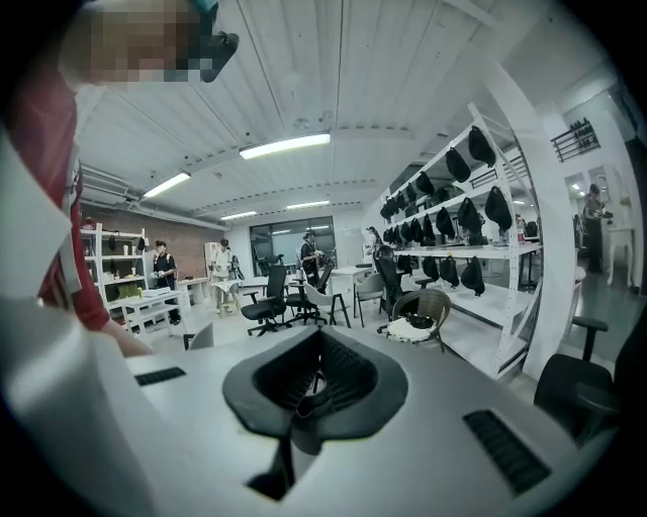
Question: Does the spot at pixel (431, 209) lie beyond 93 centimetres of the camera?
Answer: yes

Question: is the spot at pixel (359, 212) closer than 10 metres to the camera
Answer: yes

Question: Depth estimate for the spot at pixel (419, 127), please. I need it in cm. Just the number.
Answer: 169.5

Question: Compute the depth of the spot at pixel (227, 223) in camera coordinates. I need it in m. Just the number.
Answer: 4.537

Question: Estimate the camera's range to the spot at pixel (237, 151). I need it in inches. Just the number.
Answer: 76.7

